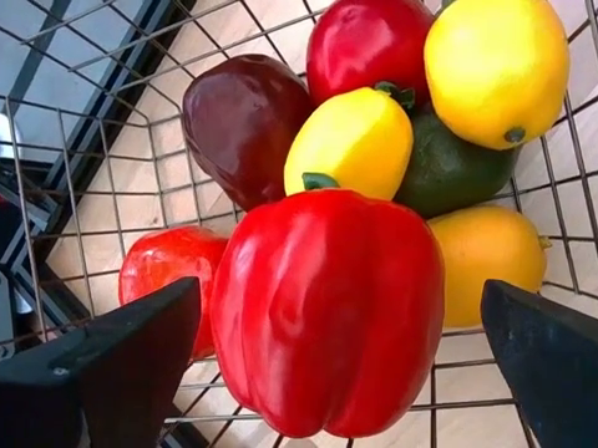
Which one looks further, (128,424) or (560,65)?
(560,65)

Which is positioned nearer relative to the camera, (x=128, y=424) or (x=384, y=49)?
(x=128, y=424)

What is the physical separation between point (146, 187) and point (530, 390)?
0.904 feet

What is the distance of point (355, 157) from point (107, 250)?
23.2 cm

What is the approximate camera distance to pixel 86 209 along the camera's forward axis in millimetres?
316

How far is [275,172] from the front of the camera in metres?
0.196

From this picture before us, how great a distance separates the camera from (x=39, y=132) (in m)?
1.469

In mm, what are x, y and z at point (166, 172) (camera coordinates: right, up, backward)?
(-96, 37, -294)

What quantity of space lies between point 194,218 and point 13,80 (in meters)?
1.702

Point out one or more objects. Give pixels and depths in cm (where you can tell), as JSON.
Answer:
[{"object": "red pepper", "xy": [328, 305]}, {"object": "dark maroon fruit", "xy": [241, 125], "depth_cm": 19.5}, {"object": "red apple", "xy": [368, 45], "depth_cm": 17.6}, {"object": "orange-yellow fruit", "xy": [490, 254], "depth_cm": 17.0}]

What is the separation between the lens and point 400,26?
0.565 ft

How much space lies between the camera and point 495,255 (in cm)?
17.0

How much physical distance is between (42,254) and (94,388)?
30.9cm

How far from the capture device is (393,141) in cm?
16.1

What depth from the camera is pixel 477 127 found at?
144mm

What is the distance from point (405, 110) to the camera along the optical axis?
0.581 feet

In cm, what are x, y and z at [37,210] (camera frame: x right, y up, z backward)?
(-18.9, 0.9, -29.3)

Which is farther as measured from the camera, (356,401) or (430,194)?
(430,194)
